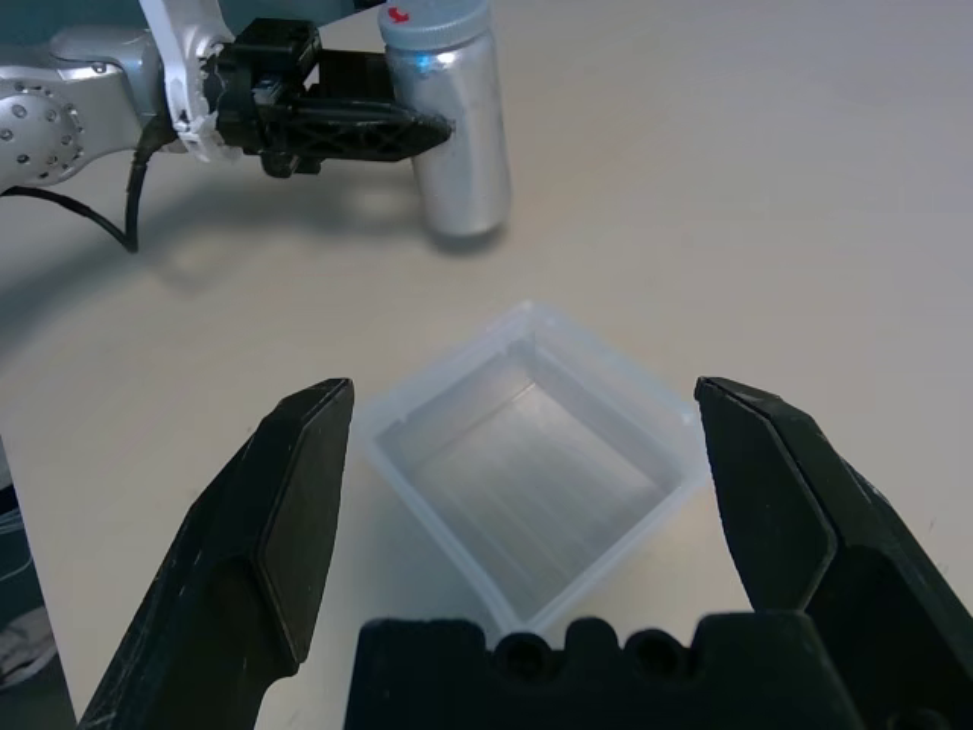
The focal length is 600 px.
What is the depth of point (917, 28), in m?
0.512
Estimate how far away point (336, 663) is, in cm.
21.3
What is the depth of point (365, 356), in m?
0.327
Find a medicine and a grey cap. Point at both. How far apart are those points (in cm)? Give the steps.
Medicine: pixel (441, 49), depth ~ 28.8 cm
Grey cap: pixel (411, 23), depth ~ 28.5 cm
Difference in the image plane ~ 1.8 cm
Depth difference = 28.8 - 28.5 = 0.3 cm
Distance = sqrt(difference in the image plane**2 + depth difference**2) = sqrt(1.8**2 + 0.3**2) = 1.8 cm
